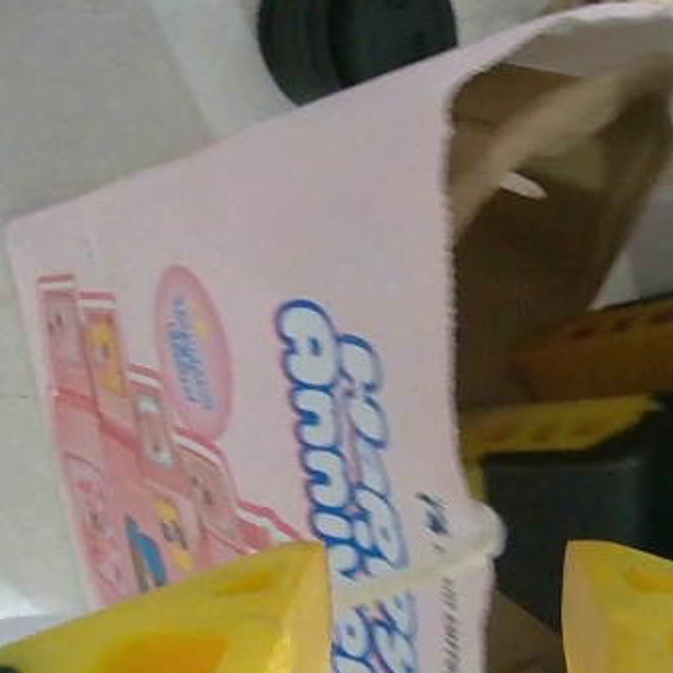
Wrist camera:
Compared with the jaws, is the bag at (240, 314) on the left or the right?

left

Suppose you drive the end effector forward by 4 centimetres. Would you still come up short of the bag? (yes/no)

yes

